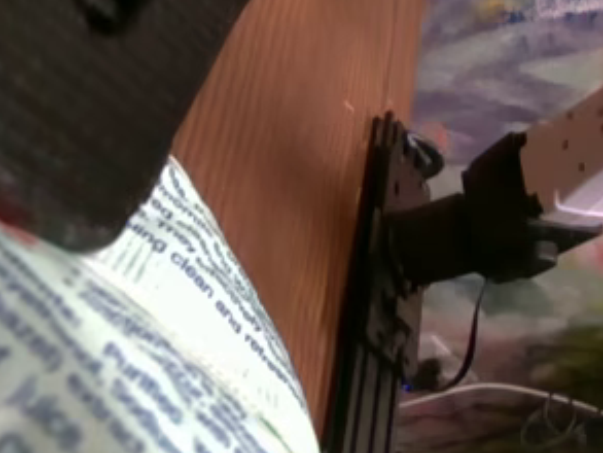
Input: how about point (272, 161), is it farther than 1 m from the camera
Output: No
